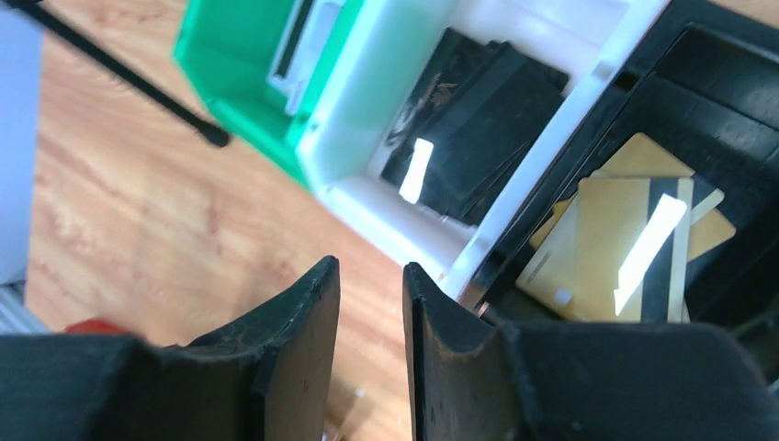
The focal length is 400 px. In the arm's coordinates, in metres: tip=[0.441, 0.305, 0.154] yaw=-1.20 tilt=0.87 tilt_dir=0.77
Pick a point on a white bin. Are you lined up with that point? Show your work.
White bin: at (386, 102)
Going straight down, the gripper lands at: (457, 228)
Error right in the image ≈ -0.041 m
Error up in the image ≈ 0.082 m
Image right, in the arm's axes = (cos(yaw), sin(yaw)) = (cos(-1.20), sin(-1.20)) = (0.362, -0.932)
Image up, in the arm's axes = (-sin(yaw), cos(yaw)) = (0.932, 0.362)
Move = error right × image right + error up × image up = -0.041 × (0.362, -0.932) + 0.082 × (0.932, 0.362) = (0.062, 0.068) m
Goal = tip + move = (0.441, 0.305) + (0.062, 0.068) = (0.503, 0.373) m
Distance to move = √(0.062² + 0.068²) = 0.092 m
Lined up (within 0.02 m)? 0.092 ≥ 0.02, so no
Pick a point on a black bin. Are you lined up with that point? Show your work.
Black bin: at (707, 74)
Going straight down, the gripper lands at: (457, 228)
Error right in the image ≈ 0.130 m
Error up in the image ≈ 0.085 m
Image right, in the arm's axes = (cos(yaw), sin(yaw)) = (cos(-1.20), sin(-1.20)) = (0.362, -0.932)
Image up, in the arm's axes = (-sin(yaw), cos(yaw)) = (0.932, 0.362)
Move = error right × image right + error up × image up = 0.130 × (0.362, -0.932) + 0.085 × (0.932, 0.362) = (0.126, -0.090) m
Goal = tip + move = (0.441, 0.305) + (0.126, -0.090) = (0.567, 0.215) m
Distance to move = √(0.126² + (-0.090)²) = 0.155 m
Lined up (within 0.02 m)? 0.155 ≥ 0.02, so no
